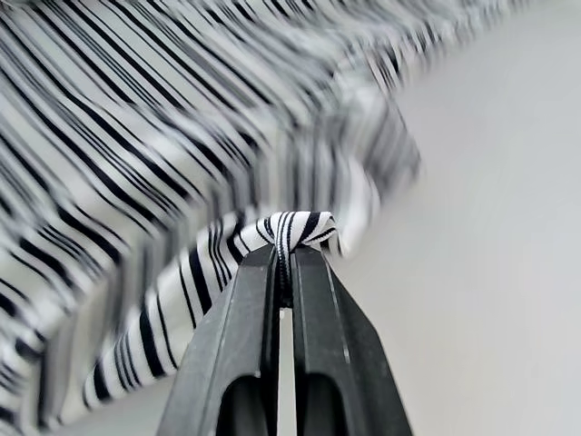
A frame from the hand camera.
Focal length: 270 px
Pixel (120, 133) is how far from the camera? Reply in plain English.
The depth of pixel (120, 133) is 15.1 centimetres.

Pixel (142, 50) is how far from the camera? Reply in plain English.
The depth of pixel (142, 50) is 17.7 centimetres.

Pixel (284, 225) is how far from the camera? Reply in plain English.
The depth of pixel (284, 225) is 10.0 centimetres.

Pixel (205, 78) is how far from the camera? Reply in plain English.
The depth of pixel (205, 78) is 17.5 centimetres.

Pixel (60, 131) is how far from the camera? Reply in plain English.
The depth of pixel (60, 131) is 15.0 centimetres.

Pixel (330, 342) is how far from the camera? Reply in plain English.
The depth of pixel (330, 342) is 5.8 centimetres.

